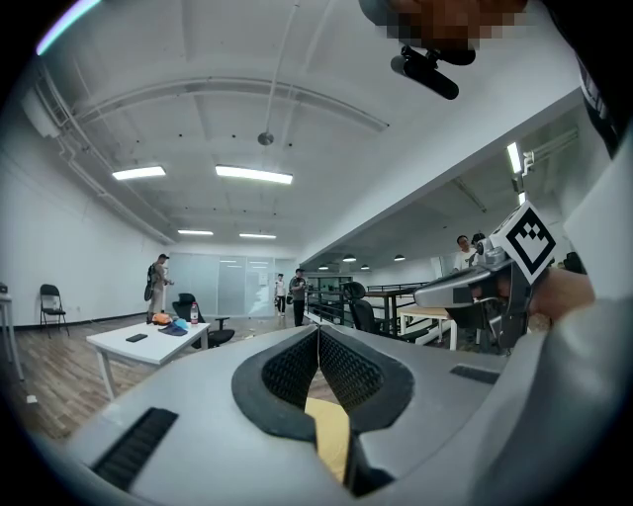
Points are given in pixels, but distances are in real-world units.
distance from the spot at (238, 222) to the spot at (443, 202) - 7.37 m
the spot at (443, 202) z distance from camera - 3.96 m
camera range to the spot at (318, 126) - 2.10 m
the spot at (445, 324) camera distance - 2.50 m
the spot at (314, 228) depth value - 5.00 m
